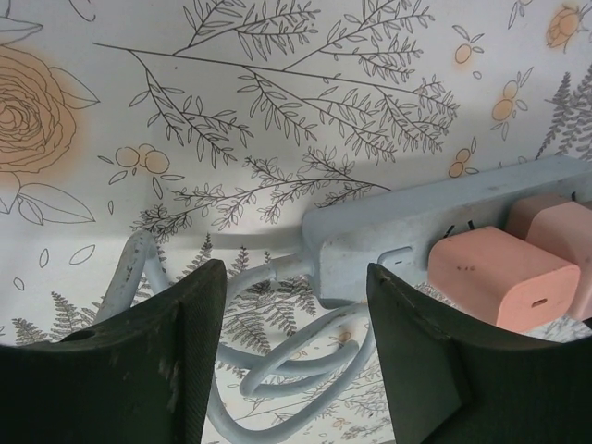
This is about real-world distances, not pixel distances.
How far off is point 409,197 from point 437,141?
3.3 cm

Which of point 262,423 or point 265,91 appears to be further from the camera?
point 262,423

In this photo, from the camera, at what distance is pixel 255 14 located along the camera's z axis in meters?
0.127

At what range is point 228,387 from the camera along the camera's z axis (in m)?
0.216

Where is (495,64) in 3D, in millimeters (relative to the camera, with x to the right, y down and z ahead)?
(97, -75, 171)

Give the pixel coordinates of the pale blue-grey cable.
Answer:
(129, 268)

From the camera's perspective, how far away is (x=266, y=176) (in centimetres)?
15.9

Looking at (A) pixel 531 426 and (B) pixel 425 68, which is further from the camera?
(B) pixel 425 68

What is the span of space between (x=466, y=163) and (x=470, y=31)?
0.215 ft

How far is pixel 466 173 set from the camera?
19.9 cm

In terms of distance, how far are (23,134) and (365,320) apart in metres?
0.195

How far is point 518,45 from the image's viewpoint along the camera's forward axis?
170 mm

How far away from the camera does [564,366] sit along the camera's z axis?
0.142ft

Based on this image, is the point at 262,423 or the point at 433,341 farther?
the point at 262,423

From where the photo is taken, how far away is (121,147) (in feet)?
0.436

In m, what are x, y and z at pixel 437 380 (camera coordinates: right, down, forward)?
(0.030, 0.033, 0.074)

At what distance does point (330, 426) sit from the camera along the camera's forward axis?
0.916 feet

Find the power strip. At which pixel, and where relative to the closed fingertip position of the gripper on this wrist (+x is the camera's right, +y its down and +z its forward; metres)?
(388, 231), offset (0.041, -0.015, 0.010)

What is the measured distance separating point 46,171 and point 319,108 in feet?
0.348
